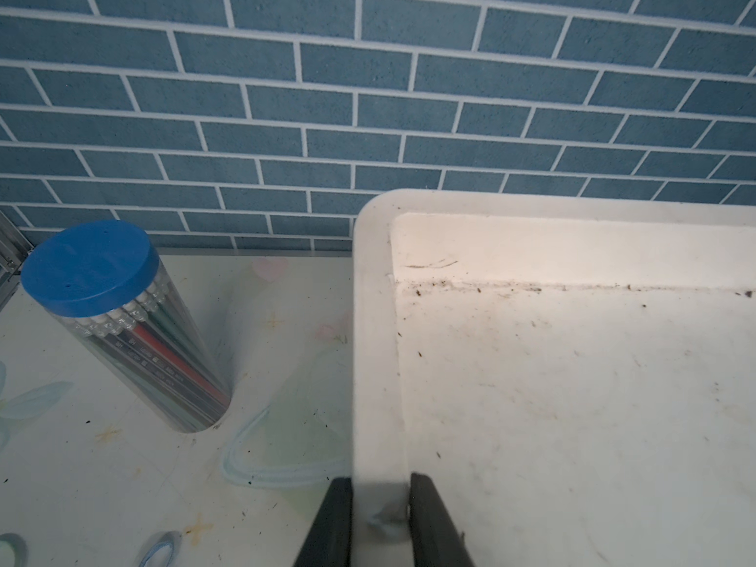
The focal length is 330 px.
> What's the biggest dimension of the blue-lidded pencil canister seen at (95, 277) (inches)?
It measures roughly 7.9 inches.
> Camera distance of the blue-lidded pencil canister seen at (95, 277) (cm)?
19.7 centimetres, roughly.
